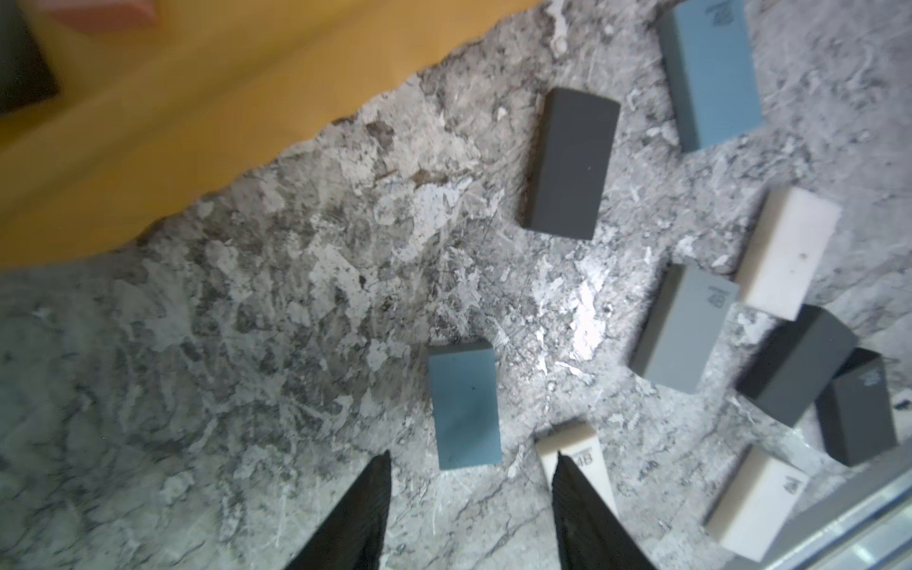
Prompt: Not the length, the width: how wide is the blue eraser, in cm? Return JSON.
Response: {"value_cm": 2.4}

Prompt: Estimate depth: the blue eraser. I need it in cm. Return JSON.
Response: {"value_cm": 11.8}

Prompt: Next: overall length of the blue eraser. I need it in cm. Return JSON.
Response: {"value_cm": 4.6}

